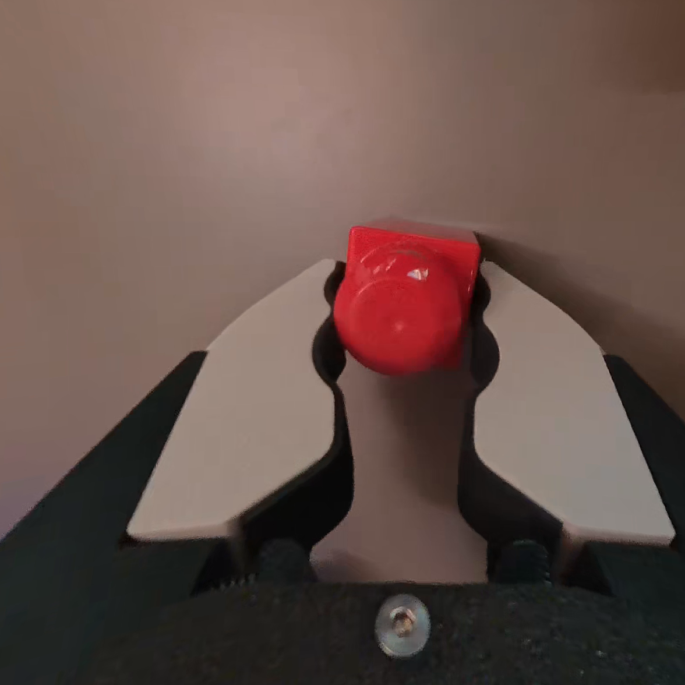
Which lies at the greater depth: pixel (628, 383) or pixel (678, 345)?
Answer:
Out of pixel (628, 383) and pixel (678, 345), the one further from the camera is pixel (678, 345).
Estimate depth: pixel (25, 494). (in m) Round it.
Answer:
Judging by eye, pixel (25, 494) is 0.24 m from the camera.
How far does pixel (131, 498) lie from the point of view of this shot, in m? Round it.
Answer:
Pixel (131, 498) is at a depth of 0.07 m.
Which of pixel (649, 380) and pixel (240, 223) is the camera farther from?
Answer:
Of pixel (649, 380) and pixel (240, 223), the one sitting further away is pixel (240, 223).
Please report the distance between the lens and pixel (621, 296). (in m) Round it.
Answer:
The distance from the camera to pixel (621, 296) is 0.13 m.
Checking: how far is pixel (678, 345) from pixel (240, 223), in m? Round it.
Answer:
The Euclidean distance from pixel (678, 345) to pixel (240, 223) measures 0.15 m.
